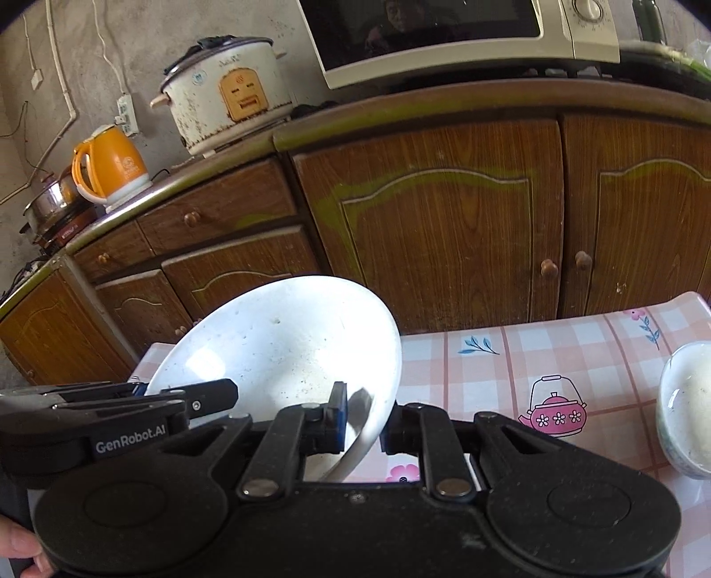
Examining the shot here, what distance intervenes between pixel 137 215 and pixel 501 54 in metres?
0.72

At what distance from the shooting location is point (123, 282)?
71.0 centimetres

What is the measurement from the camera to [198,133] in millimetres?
566

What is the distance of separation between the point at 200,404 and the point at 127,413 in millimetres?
49

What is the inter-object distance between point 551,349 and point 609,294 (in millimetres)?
262

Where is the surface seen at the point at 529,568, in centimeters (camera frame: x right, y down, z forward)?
(2.7, 4.0, 3.4)

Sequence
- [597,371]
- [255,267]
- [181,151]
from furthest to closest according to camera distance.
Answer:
[181,151] > [255,267] > [597,371]

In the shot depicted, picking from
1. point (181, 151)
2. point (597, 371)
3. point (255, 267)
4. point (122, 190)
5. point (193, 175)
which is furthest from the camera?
point (181, 151)

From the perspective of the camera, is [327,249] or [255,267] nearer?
[327,249]

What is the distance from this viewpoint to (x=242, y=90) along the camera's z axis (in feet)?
1.72

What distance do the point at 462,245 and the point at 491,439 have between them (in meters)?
0.43

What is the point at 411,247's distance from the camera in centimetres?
48.6

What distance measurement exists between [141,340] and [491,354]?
0.97m

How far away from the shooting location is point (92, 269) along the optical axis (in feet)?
2.34

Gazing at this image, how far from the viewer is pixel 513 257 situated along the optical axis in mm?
450

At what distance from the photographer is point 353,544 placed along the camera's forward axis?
4.4 cm

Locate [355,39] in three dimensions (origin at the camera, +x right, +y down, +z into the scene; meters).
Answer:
(-0.001, -0.396, 0.362)

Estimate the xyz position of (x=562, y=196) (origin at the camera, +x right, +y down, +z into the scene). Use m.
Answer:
(0.283, -0.159, 0.371)

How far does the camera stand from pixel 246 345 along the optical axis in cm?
19.1

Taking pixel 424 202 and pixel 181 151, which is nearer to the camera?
pixel 424 202

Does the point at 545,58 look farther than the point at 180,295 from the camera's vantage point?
No

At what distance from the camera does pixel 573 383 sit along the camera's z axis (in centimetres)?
27.4

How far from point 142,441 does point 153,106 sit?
0.77 meters
